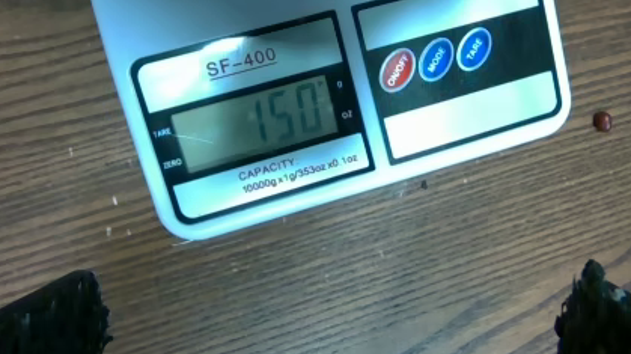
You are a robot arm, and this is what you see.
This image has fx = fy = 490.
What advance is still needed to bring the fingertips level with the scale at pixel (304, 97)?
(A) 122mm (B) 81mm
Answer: B
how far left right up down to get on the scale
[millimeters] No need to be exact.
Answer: 13mm left, then 9mm up
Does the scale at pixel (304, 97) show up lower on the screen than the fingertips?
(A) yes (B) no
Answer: B
